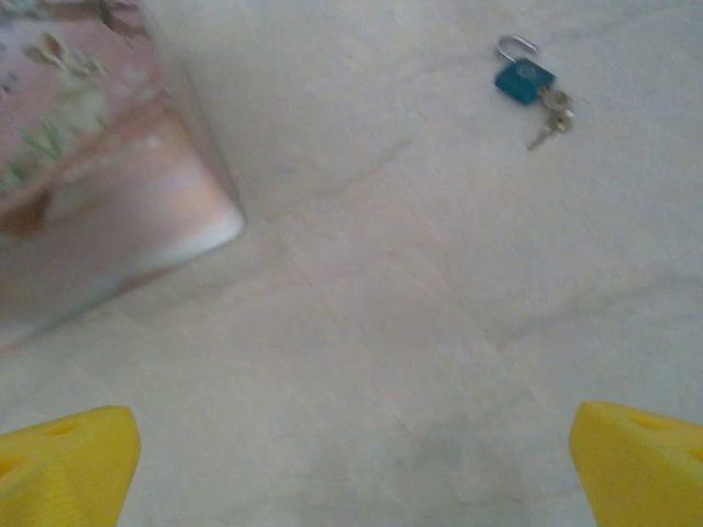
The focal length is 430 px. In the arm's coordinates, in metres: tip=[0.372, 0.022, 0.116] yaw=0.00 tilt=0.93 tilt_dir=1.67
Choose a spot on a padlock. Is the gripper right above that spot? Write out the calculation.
Padlock: pixel (523, 79)
Spot straight below the gripper: (386, 454)
Offset right in the picture ≈ 0.089 m
Offset up in the picture ≈ 0.195 m
Picture right, in the arm's axes = (cos(yaw), sin(yaw)) = (cos(0.00), sin(0.00)) = (1.000, 0.000)
Picture up, in the arm's axes = (-sin(yaw), cos(yaw)) = (0.000, 1.000)
Move = offset right × picture right + offset up × picture up = 0.089 × (1.000, 0.000) + 0.195 × (0.000, 1.000) = (0.089, 0.195) m
Target = tip + move = (0.372, 0.022) + (0.089, 0.195) = (0.461, 0.217) m
Length of the move = √(0.089² + 0.195²) = 0.214 m
Lined up (within 0.02 m)? 0.214 ≥ 0.02, so no
